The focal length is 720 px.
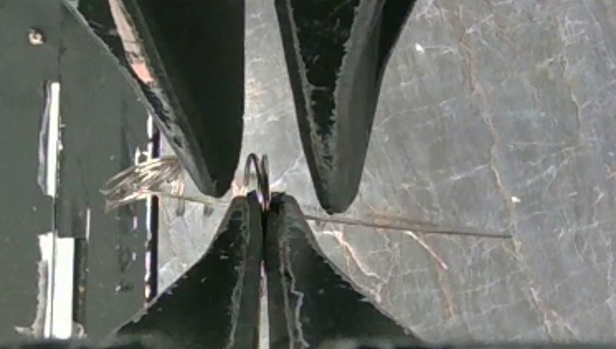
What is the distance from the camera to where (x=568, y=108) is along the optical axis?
42.5cm

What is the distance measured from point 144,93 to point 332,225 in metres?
0.310

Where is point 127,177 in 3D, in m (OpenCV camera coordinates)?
(-0.111, 0.002, 0.435)

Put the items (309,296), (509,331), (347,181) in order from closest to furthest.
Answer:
(309,296) → (347,181) → (509,331)

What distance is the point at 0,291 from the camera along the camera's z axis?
16.98 inches

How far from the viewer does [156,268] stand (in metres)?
0.432

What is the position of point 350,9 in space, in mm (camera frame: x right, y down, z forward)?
(6, -22, 94)

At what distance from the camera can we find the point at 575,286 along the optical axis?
1.366ft

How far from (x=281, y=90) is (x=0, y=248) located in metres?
0.198

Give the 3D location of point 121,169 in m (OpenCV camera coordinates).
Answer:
(-0.115, -0.003, 0.436)

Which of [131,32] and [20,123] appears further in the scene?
[20,123]

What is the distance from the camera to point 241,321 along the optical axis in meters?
0.085

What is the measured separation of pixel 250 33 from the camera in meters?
0.440

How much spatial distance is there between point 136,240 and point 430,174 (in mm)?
181

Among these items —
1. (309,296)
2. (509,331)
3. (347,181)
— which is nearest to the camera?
(309,296)

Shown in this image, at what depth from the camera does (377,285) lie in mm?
423

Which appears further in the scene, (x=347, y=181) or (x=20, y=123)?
(x=20, y=123)

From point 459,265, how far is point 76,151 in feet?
0.790

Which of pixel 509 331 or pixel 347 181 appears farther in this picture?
pixel 509 331

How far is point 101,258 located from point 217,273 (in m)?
0.353

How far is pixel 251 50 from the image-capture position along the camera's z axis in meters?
0.439

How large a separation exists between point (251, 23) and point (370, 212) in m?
0.137

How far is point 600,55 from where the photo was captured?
0.427 metres
